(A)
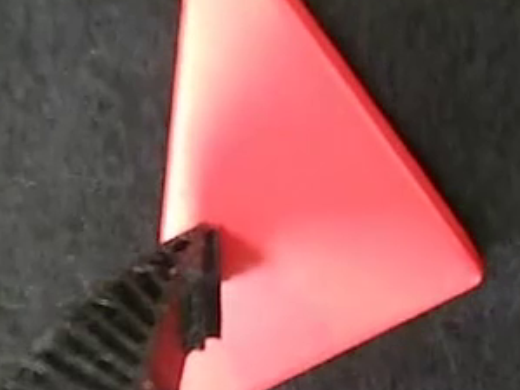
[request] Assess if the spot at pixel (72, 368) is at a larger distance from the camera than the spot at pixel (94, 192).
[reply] no
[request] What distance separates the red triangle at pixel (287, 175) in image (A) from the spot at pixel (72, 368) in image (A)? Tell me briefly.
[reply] It's about 0.041 m.
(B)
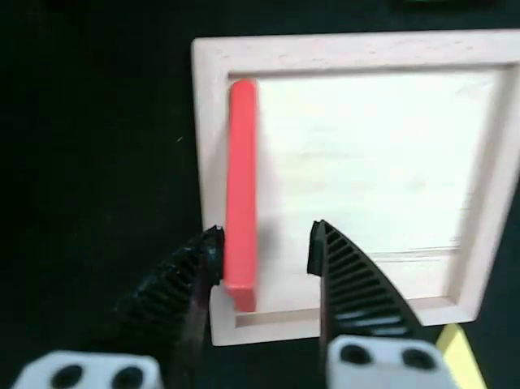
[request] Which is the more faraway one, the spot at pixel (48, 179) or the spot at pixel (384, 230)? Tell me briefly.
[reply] The spot at pixel (384, 230) is the more distant one.
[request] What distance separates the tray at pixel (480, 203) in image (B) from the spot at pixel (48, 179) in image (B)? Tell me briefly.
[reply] That's roughly 0.165 m.
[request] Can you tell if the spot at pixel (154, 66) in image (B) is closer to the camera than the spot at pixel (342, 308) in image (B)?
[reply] no
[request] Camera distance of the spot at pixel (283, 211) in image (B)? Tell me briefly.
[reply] Looks like 0.142 m.
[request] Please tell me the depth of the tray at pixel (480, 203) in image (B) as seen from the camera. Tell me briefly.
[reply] It's roughly 0.150 m from the lens.
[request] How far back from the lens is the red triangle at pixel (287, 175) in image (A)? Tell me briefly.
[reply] It's roughly 0.118 m from the lens.
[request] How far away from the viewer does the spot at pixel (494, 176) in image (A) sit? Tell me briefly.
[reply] Around 0.117 m.
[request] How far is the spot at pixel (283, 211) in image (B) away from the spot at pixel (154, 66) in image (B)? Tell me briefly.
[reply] Roughly 0.069 m.
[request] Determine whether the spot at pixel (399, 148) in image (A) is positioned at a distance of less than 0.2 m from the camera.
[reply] yes
